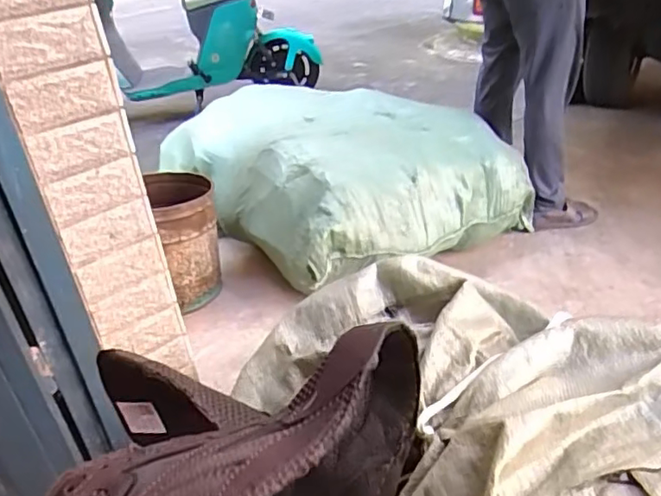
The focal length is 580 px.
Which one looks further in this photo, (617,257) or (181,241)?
(617,257)

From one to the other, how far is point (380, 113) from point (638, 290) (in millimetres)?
897

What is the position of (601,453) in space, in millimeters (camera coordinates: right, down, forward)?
(321, 243, 692)

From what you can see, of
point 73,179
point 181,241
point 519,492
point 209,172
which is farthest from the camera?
point 209,172

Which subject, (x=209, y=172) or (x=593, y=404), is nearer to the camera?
(x=593, y=404)

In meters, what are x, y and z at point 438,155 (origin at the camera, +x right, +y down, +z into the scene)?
(0.306, -0.263, 1.654)

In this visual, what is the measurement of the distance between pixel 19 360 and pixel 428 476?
0.55 m

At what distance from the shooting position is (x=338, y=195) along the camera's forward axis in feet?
4.77

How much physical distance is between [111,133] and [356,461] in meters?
0.61

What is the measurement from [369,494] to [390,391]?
6.0cm

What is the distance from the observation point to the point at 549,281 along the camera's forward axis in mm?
1655

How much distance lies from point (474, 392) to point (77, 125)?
0.62 meters

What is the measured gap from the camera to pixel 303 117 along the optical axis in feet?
6.12

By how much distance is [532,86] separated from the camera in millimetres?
1735

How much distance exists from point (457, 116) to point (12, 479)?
147.3 cm

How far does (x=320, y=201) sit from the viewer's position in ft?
4.61

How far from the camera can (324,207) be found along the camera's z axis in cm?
139.9

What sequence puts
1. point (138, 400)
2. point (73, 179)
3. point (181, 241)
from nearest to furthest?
point (138, 400)
point (73, 179)
point (181, 241)

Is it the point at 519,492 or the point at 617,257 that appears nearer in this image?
the point at 519,492

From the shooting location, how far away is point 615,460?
0.67 m

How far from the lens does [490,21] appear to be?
1.83 m

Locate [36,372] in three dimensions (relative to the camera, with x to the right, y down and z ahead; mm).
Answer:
(-402, 171, 800)

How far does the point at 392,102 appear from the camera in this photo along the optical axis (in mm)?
1908
